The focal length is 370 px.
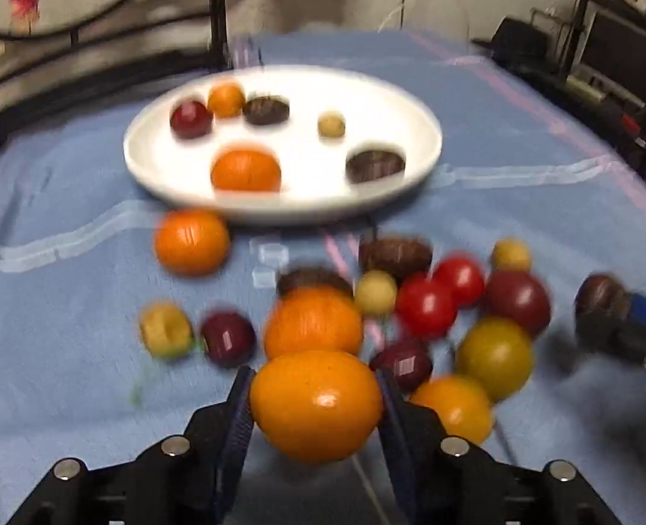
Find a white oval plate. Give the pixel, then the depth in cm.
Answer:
(378,90), 33.9 cm

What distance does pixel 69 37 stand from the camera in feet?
0.923

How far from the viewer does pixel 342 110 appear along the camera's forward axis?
1.128 ft

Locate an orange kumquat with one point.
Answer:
(315, 405)

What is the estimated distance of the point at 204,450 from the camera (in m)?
0.076

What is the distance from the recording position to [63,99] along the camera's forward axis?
1.065 feet

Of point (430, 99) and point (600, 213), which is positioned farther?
point (430, 99)

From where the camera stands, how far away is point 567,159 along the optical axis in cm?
33.4

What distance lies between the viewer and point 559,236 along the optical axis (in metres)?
0.249

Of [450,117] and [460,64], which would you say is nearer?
[450,117]

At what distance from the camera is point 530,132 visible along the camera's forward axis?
1.208 feet

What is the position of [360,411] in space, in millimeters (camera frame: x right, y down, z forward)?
(10, 40, 94)

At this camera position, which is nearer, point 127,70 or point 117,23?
point 127,70

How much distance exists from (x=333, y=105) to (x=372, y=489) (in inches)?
13.12

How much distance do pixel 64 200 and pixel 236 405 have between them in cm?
26.7

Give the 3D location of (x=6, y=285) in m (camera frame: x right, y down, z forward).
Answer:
(-0.220, 0.011, 0.186)

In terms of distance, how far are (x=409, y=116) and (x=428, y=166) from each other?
0.104 meters

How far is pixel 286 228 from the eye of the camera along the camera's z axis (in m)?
0.235

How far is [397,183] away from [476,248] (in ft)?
0.231
